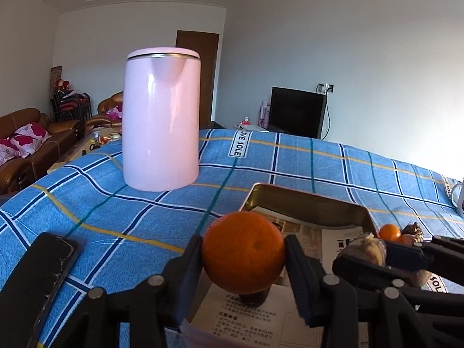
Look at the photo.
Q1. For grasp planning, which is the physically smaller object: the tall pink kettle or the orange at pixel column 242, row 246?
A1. The orange.

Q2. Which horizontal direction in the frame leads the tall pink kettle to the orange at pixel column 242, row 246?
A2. Right.

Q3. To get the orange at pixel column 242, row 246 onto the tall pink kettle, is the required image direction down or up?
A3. Up.

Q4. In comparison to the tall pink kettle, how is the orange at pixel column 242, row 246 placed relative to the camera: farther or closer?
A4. Closer.

